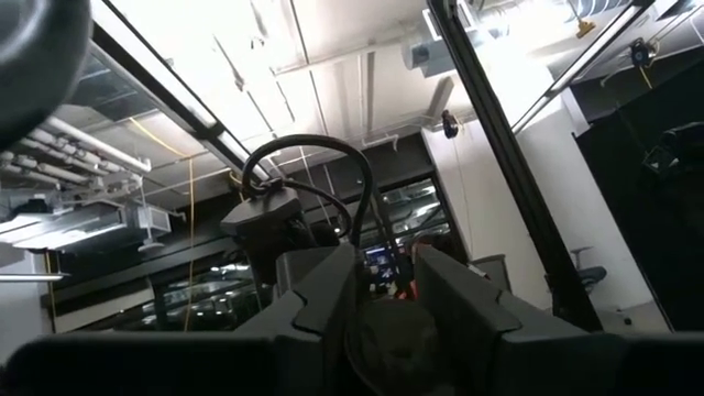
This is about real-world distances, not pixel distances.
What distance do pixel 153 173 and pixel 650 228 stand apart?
4.20 meters

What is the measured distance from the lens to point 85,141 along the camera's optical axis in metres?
2.85

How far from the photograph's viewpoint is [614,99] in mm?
3744

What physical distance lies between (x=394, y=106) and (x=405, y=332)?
3.90 m

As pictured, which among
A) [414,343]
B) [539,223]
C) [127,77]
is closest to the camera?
[414,343]

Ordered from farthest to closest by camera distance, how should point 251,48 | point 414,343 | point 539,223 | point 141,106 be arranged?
point 251,48
point 141,106
point 539,223
point 414,343

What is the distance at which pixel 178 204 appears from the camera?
4.45m

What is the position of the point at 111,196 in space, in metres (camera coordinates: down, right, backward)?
(-0.050, -2.421, -3.522)

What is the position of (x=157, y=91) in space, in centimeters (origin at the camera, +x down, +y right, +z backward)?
(-49.8, -89.4, -160.9)

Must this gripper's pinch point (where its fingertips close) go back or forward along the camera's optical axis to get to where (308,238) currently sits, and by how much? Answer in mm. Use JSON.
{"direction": "forward", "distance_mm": 166}

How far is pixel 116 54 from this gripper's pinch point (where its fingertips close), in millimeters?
1643

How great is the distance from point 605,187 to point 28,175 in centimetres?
448.4

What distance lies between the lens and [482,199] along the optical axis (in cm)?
394.8

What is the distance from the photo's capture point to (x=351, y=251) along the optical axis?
0.10m

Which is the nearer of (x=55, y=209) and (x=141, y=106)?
(x=141, y=106)

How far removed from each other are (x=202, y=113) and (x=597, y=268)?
11.541 feet

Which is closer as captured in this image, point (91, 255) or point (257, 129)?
point (257, 129)

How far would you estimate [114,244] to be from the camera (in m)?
4.24

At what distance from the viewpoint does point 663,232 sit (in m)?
2.14

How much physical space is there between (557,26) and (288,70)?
2170 millimetres

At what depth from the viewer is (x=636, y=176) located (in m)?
2.23

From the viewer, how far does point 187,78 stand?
2.60 meters

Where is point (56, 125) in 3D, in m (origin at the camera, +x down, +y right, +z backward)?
(-0.556, -2.193, -2.595)

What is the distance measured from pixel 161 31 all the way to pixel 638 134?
9.808ft

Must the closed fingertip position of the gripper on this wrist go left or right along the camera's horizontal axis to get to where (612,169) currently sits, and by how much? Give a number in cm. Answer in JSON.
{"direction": "right", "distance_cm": 173.3}

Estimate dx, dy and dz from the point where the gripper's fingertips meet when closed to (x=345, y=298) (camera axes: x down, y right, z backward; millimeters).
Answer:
(3, -12, 28)
